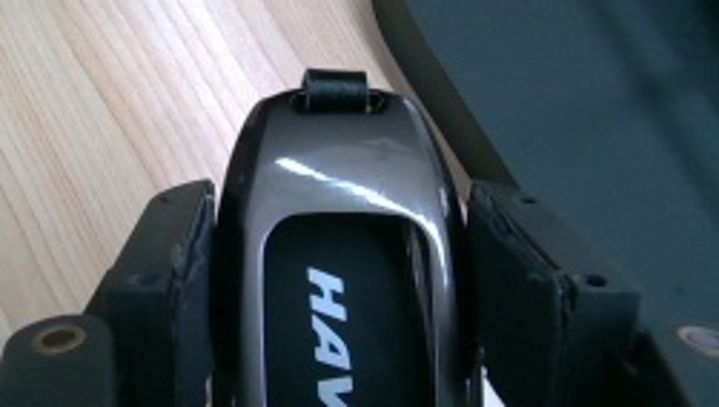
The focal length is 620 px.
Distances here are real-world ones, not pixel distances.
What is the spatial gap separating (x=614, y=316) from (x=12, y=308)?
20.0cm

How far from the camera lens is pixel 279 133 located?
3.75 inches

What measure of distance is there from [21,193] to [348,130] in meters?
0.166

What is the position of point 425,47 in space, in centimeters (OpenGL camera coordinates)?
(2.4, 5.8, -23.3)

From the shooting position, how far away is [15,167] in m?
0.213

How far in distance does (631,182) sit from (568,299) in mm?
214

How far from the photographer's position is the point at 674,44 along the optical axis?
0.285 meters

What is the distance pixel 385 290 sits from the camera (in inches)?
3.49

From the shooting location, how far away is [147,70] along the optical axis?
0.231 metres

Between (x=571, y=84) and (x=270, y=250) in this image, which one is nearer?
(x=270, y=250)

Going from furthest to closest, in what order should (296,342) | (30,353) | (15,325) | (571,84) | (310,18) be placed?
1. (571,84)
2. (310,18)
3. (15,325)
4. (296,342)
5. (30,353)

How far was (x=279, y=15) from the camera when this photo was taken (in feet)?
0.810

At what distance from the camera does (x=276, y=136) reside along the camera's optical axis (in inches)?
3.73

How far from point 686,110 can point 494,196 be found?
0.222m

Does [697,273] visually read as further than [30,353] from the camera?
Yes

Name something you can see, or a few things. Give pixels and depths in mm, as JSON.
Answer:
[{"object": "black oval tray", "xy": [542, 24], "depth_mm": 273}, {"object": "glossy dark car key fob", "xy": [342, 310], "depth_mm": 87}]

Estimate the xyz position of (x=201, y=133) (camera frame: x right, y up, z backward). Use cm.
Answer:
(-6.0, 2.7, -23.1)

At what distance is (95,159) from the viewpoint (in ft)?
0.723
